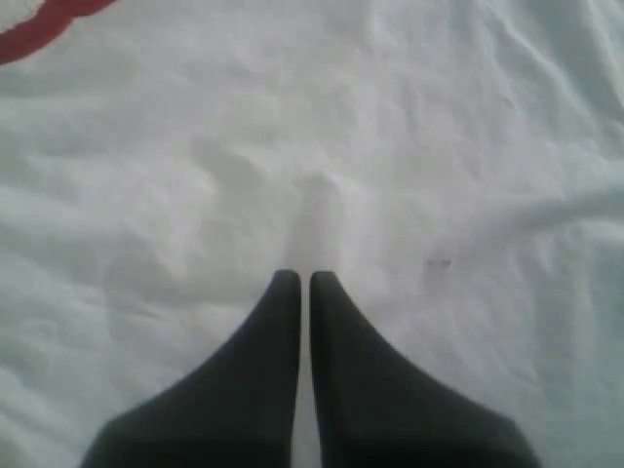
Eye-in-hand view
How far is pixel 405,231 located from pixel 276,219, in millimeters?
64 mm

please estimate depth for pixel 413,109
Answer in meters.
0.241 m

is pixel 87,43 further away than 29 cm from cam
no

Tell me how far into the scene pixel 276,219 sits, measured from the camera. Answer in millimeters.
224 mm

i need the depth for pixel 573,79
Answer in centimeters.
26.0 cm

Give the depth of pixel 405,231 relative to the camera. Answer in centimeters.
23.5 cm

